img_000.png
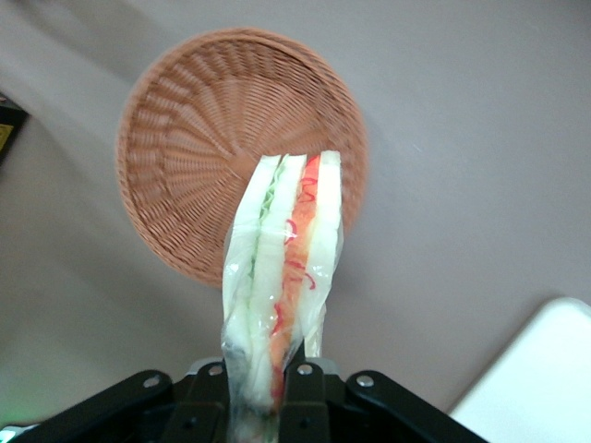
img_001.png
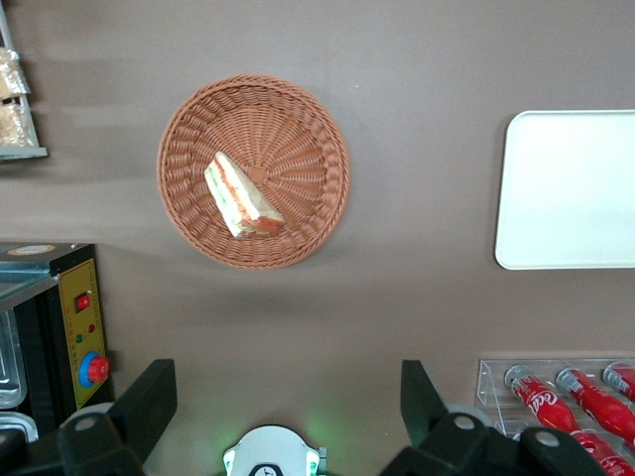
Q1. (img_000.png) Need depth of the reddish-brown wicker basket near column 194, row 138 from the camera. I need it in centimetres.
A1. Approximately 45.1 centimetres

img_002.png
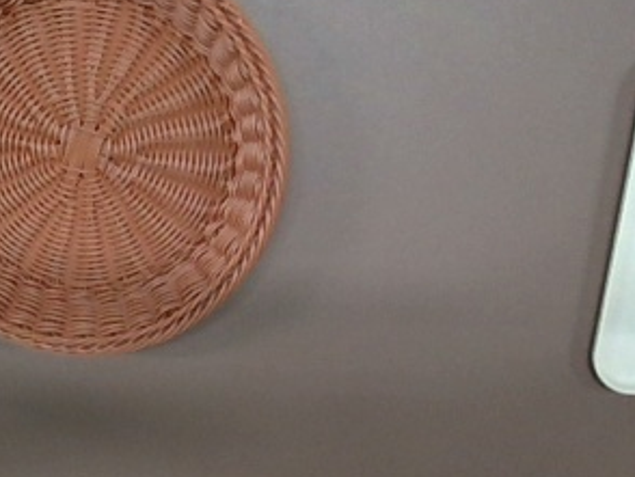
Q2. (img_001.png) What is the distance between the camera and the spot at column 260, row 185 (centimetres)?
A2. Approximately 62.4 centimetres

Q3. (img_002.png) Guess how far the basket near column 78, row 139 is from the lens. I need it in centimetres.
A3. Approximately 61.4 centimetres

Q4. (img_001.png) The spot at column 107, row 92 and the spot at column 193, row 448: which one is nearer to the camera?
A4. The spot at column 107, row 92

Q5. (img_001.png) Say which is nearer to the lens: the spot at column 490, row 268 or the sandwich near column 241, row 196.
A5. The sandwich near column 241, row 196

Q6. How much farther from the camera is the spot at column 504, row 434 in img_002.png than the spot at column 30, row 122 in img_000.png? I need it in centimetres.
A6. 22.1 centimetres

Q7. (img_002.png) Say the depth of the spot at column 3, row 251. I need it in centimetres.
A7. Approximately 62.0 centimetres

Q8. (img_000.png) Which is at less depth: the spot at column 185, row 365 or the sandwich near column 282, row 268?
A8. The sandwich near column 282, row 268

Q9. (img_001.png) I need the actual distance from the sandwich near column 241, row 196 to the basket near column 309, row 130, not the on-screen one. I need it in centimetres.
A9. Approximately 15.5 centimetres

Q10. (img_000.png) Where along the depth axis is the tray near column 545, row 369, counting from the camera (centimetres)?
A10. Approximately 44.9 centimetres

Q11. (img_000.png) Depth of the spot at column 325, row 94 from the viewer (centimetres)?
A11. Approximately 40.1 centimetres

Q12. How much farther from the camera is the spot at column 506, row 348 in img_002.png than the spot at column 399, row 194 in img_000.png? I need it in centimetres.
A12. 25.0 centimetres

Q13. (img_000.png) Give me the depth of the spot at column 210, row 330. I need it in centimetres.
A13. Approximately 49.7 centimetres

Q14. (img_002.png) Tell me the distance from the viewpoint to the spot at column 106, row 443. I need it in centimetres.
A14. Approximately 67.2 centimetres

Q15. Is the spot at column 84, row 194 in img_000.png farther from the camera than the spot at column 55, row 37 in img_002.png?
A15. No

